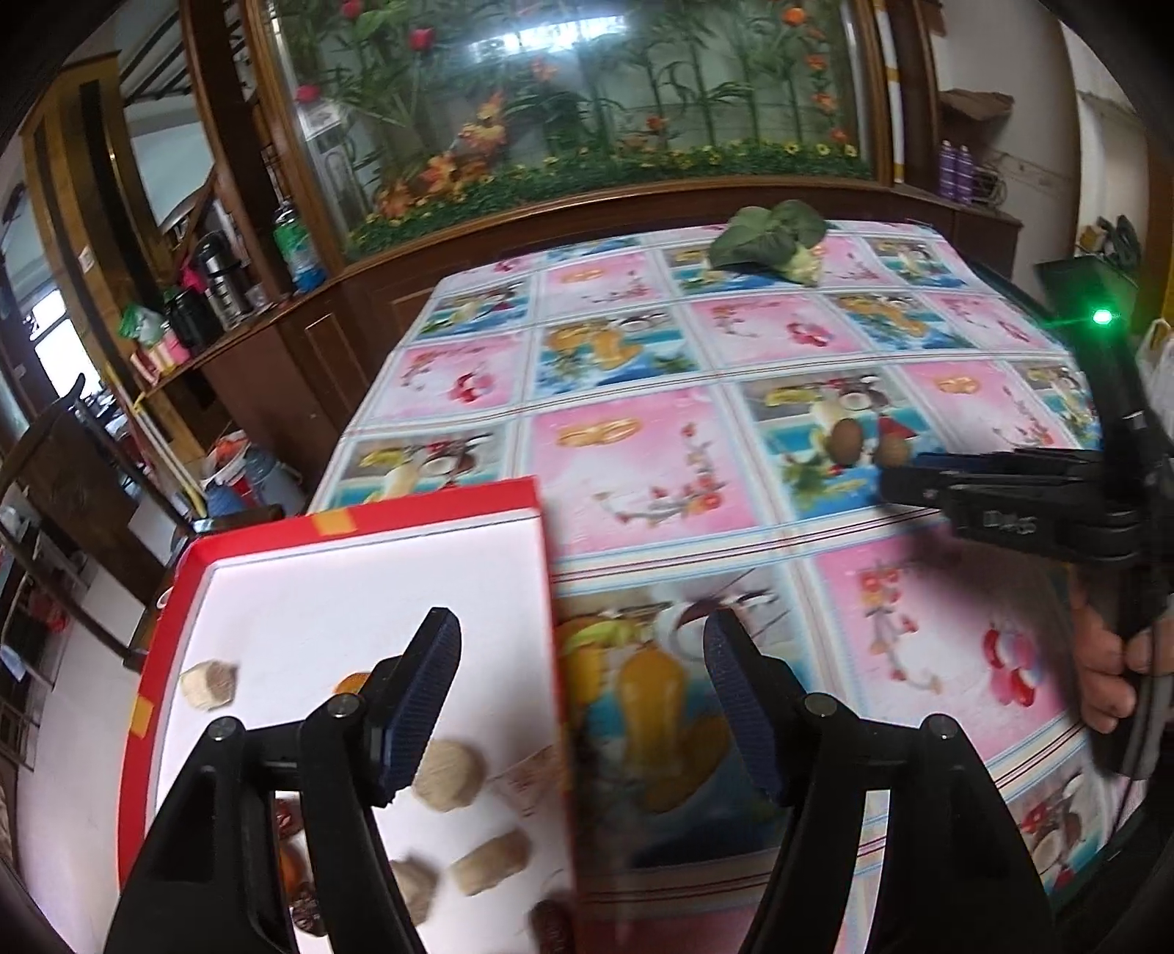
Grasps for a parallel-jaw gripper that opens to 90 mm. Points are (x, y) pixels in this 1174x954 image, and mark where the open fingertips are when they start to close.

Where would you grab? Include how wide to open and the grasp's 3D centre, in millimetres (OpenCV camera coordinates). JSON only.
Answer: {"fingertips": [[798, 467], [881, 434]], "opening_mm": 68, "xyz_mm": [152, -27, 232]}

